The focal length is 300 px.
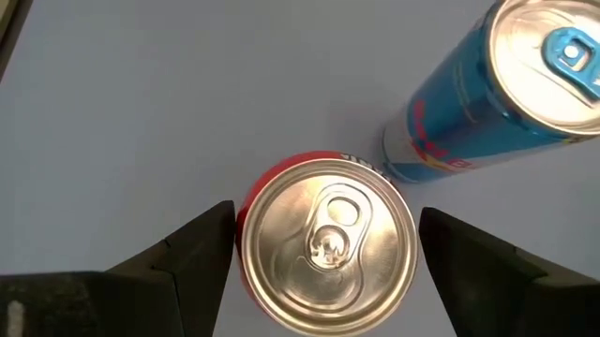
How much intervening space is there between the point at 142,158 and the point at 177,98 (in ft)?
0.179

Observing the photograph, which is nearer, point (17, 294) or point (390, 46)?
point (17, 294)

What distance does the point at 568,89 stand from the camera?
95 mm

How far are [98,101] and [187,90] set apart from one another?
0.072 metres

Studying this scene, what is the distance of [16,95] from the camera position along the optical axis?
24.3 centimetres

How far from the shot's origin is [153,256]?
0.067 metres

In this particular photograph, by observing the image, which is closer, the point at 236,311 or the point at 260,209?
the point at 260,209

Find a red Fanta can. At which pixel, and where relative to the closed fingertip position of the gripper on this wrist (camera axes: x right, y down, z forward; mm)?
(324, 241), offset (-3, 4, -11)

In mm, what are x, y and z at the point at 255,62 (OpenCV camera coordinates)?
(-38, -89, 250)

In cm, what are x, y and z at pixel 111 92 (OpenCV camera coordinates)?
(-15.3, -6.3, 24.3)

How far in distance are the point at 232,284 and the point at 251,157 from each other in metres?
0.095

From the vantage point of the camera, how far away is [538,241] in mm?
234

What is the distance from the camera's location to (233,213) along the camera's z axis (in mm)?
100

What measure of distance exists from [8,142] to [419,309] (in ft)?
1.111

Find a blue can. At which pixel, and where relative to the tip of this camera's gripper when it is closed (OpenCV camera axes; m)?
(511, 80), offset (0.058, -0.048, -0.011)

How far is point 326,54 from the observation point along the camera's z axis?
0.829 ft

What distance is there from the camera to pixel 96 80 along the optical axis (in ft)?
0.806

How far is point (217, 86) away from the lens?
245mm
